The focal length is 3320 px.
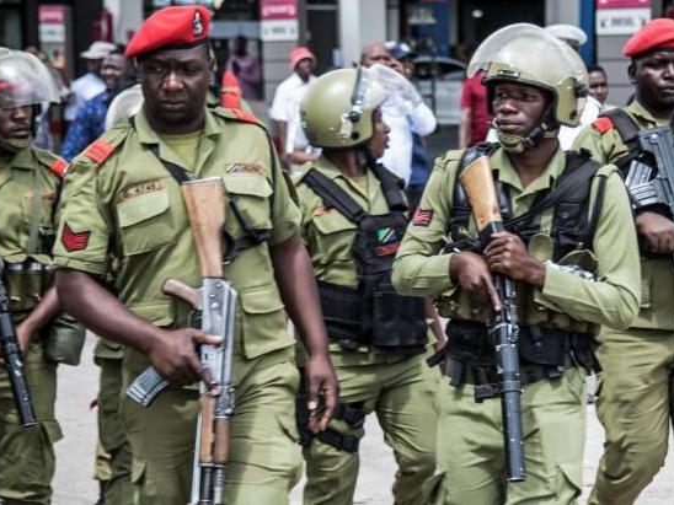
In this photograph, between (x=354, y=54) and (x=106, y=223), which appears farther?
(x=354, y=54)

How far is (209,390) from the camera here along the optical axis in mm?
8071

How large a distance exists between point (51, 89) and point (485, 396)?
3.38 meters

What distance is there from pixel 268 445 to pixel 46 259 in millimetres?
2987

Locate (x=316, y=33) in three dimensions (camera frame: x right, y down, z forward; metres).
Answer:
(-0.40, -4.28, 64.81)

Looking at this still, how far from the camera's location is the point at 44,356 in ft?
37.2

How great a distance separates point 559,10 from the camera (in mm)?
37185

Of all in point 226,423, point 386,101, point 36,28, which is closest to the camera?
point 226,423

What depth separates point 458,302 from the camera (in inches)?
352

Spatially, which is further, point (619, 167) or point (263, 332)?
point (619, 167)

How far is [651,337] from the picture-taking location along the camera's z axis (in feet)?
35.5

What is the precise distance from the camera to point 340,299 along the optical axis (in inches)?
442

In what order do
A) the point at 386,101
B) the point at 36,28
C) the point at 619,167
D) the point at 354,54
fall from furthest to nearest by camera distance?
the point at 36,28 > the point at 354,54 > the point at 386,101 > the point at 619,167

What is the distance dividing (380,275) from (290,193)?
2.13 m

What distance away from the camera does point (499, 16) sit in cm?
7006

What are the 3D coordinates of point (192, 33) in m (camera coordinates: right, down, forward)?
(-0.37, -0.56, 8.52)

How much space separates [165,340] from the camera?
8102 millimetres

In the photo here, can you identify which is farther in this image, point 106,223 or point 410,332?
point 410,332

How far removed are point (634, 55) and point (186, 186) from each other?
3.24 m

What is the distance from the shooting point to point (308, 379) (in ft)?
29.1

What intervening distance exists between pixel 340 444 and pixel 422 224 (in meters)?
1.93

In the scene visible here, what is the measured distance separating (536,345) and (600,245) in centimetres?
32

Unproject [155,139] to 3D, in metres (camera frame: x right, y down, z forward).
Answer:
(-0.47, -0.29, 8.62)
